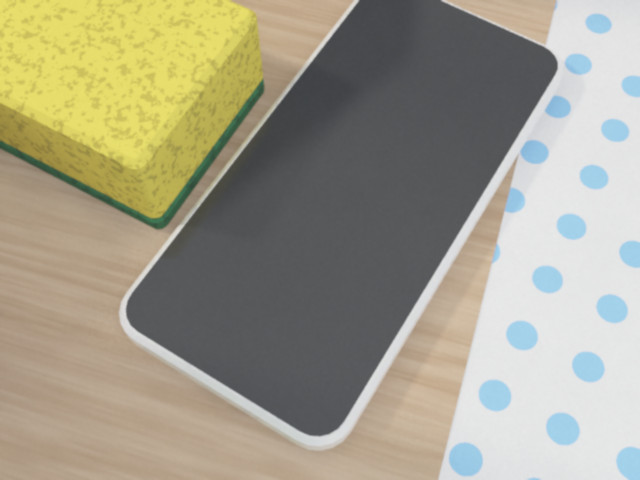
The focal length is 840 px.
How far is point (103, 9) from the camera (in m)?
0.24
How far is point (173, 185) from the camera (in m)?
0.24
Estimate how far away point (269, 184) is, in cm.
24.7
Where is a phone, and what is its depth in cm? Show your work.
Location: (342, 214)
Endpoints: (246, 139), (451, 263)
Span in pixels = √((451 - 246)² + (263 - 139)²) = 240 px
True span ≈ 7.2 cm
Depth = focal length × true span / span in pixels = 840 × 7.2 / 240 = 25.2 cm
